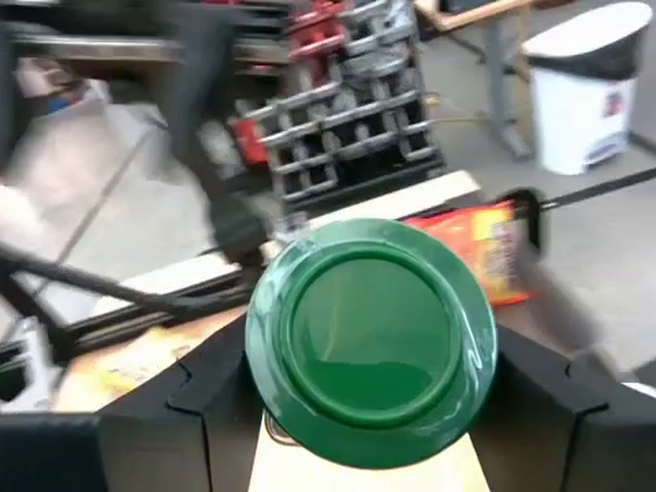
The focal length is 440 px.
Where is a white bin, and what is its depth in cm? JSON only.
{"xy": [581, 55], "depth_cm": 172.4}
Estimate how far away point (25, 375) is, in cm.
78.5
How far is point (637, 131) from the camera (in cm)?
223.3
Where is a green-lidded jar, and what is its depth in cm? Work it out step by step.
Location: (372, 349)
Edge pixels: (321, 229), (423, 459)
Apparent size = √((423 − 321)² + (459 − 229)²) = 252 px
True size ≈ 4.3 cm
Depth = focal length × true size / apparent size = 440 × 4.3 / 252 = 7.5 cm
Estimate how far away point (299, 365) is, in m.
0.07
